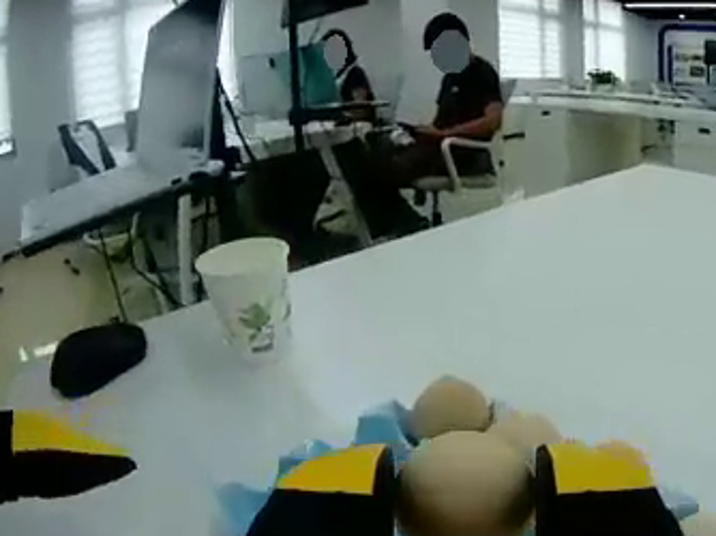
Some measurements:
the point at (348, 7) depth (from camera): 1.4 metres
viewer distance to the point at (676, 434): 0.2 metres
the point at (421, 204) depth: 2.2 metres
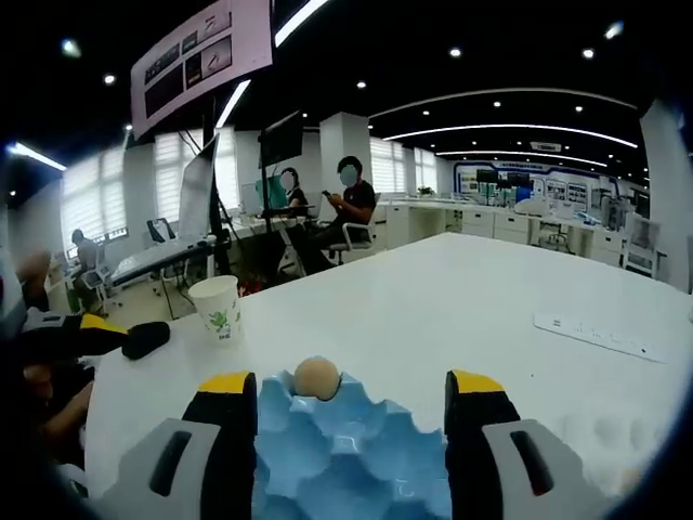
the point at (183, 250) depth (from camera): 0.4 metres
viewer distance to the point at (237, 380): 0.1 metres
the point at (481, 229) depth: 2.3 metres
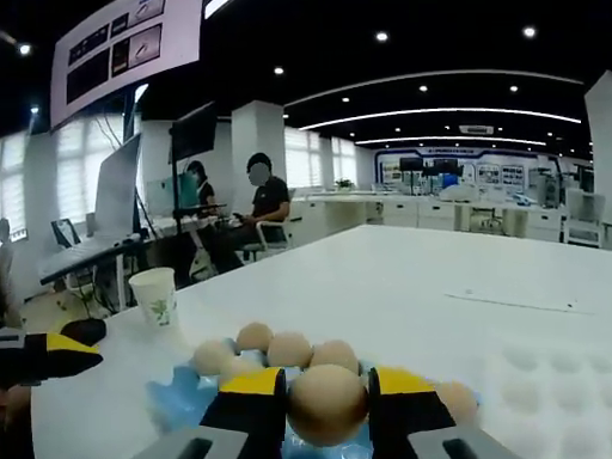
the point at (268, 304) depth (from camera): 0.4 metres
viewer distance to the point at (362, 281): 0.5 metres
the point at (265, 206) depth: 2.3 metres
